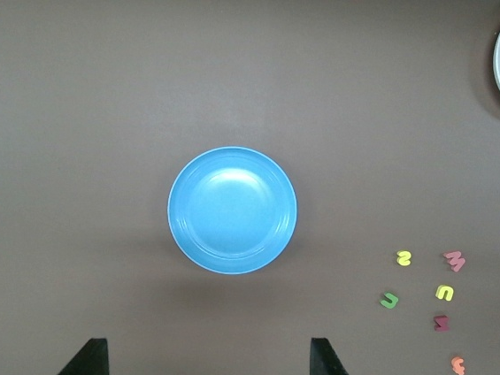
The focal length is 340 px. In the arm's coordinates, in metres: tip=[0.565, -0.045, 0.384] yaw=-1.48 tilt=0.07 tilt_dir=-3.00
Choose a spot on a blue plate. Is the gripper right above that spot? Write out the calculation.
Blue plate: pixel (232, 201)
Spot straight below the gripper: (224, 217)
Offset right in the image ~ 0.012 m
Offset up in the image ~ 0.025 m
Image right, in the arm's axes = (cos(yaw), sin(yaw)) = (cos(-1.48), sin(-1.48)) = (0.091, -0.996)
Image up, in the arm's axes = (-sin(yaw), cos(yaw)) = (0.996, 0.091)
Move = offset right * image right + offset up * image up = 0.012 * (0.091, -0.996) + 0.025 * (0.996, 0.091) = (0.026, -0.010) m
New position = tip + move = (0.565, -0.045) + (0.026, -0.010) = (0.591, -0.055) m
Distance to move = sqrt(0.026**2 + (-0.010)**2) = 0.028 m
Lined up (within 0.02 m)? 0.028 >= 0.02, so no
